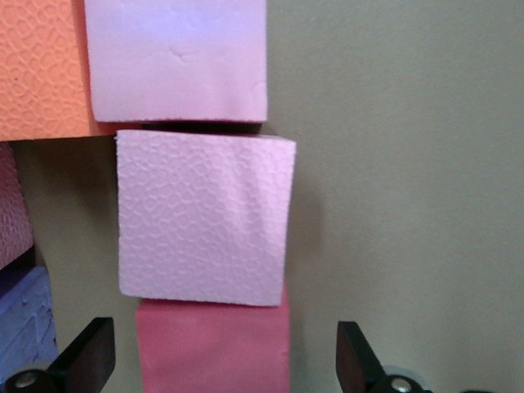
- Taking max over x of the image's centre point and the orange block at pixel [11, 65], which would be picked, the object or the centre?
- the centre
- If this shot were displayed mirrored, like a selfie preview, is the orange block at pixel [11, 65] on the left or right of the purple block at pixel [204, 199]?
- right
